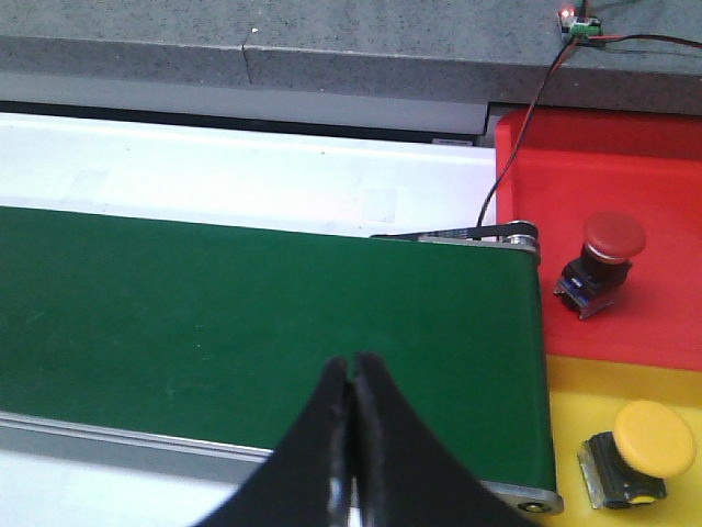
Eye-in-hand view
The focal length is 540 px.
So how far away from us is the surface at column 294, row 109 in this picture? -> 21.0 inches.
So how far away from us is the surface at column 597, row 321 in this picture? -> 15.3 inches.
So how far away from us is the surface at column 308, row 184 in this picture? -> 19.7 inches.
So how far away from us is the surface at column 135, row 133 in this picture? -> 22.0 inches.
So how far away from us is the surface at column 25, row 287 in this picture? -> 13.8 inches.
